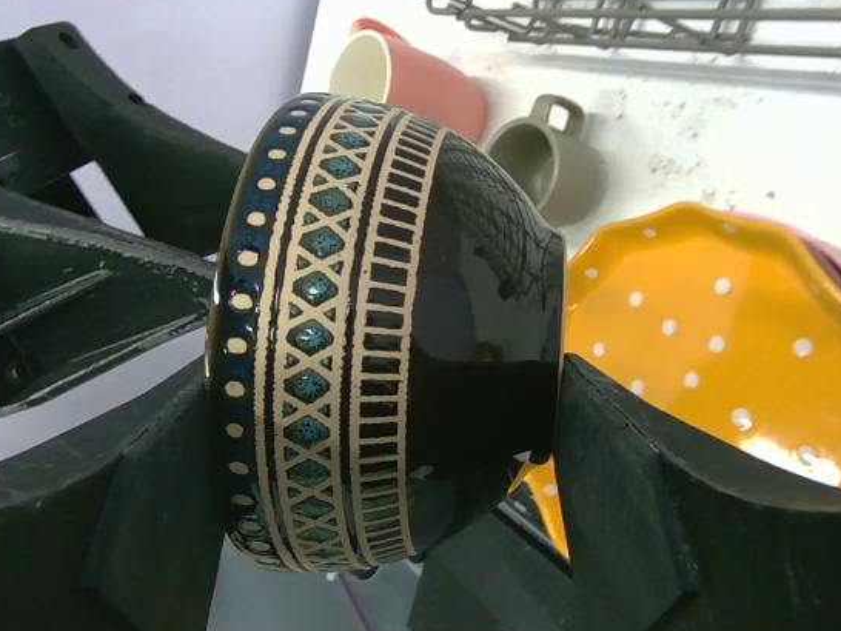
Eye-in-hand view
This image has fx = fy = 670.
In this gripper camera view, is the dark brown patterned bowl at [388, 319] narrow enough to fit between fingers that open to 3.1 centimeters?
no
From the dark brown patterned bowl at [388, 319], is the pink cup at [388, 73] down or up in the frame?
up
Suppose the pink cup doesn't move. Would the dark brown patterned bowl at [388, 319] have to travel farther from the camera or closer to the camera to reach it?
farther
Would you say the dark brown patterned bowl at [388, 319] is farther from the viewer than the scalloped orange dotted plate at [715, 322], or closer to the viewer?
closer
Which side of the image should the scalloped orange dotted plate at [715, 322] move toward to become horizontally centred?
left
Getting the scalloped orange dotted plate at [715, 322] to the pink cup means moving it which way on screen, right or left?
left
